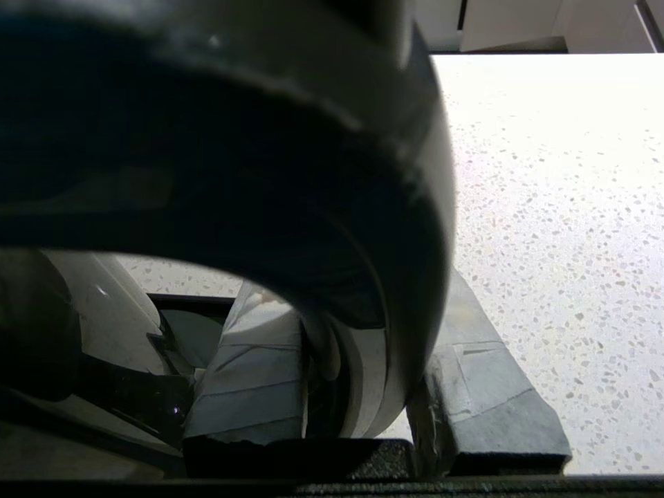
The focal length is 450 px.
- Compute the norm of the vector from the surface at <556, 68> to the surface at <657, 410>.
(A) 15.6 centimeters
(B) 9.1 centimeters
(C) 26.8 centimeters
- C
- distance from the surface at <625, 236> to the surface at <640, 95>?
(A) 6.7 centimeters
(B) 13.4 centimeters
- B
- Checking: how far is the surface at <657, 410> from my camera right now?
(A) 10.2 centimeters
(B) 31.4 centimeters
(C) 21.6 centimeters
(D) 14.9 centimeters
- C
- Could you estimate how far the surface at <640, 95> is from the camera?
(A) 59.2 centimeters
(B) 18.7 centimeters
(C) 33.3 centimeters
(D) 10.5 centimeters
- C
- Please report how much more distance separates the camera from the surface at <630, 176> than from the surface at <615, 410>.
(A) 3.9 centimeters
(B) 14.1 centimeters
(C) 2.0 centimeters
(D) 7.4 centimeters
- D
